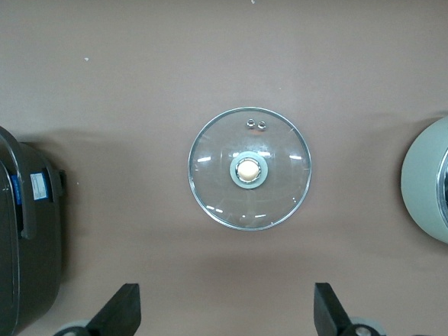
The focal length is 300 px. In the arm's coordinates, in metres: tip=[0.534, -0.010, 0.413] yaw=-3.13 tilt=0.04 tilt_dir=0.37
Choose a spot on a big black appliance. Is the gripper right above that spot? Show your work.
Big black appliance: at (27, 236)
Going straight down, the gripper lands at: (249, 189)
Offset right in the image: about -0.348 m
Offset up in the image: about -0.053 m
Image right, in the arm's axes = (cos(yaw), sin(yaw)) = (cos(-3.13), sin(-3.13)) = (-1.000, -0.012)
Image up, in the arm's axes = (-sin(yaw), cos(yaw)) = (0.012, -1.000)
Move = offset right * image right + offset up * image up = -0.348 * (-1.000, -0.012) + (-0.053) * (0.012, -1.000) = (0.347, 0.057) m
Goal = tip + move = (0.534, -0.010) + (0.347, 0.057) = (0.881, 0.047) m
Distance to move = sqrt(0.347^2 + 0.057^2) = 0.352 m
Lined up (within 0.02 m)? 0.352 >= 0.02, so no
